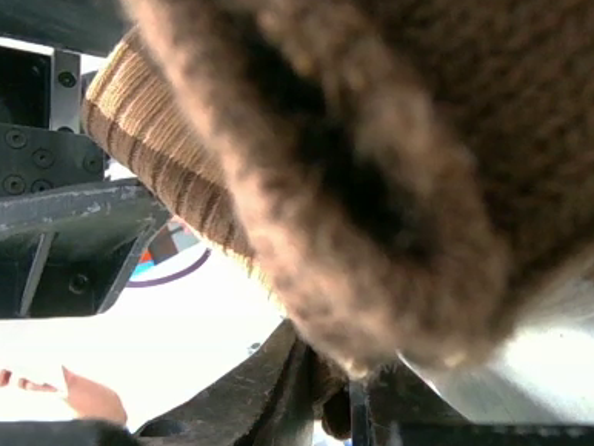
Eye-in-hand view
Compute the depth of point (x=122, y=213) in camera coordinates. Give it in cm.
14.3
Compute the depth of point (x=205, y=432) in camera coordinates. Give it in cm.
7.1
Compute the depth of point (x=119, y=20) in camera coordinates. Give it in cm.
18.6
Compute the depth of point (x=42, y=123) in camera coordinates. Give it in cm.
21.9
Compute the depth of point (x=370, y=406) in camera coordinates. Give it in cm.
8.1
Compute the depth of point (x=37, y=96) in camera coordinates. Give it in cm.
22.2
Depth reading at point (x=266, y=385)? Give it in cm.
9.1
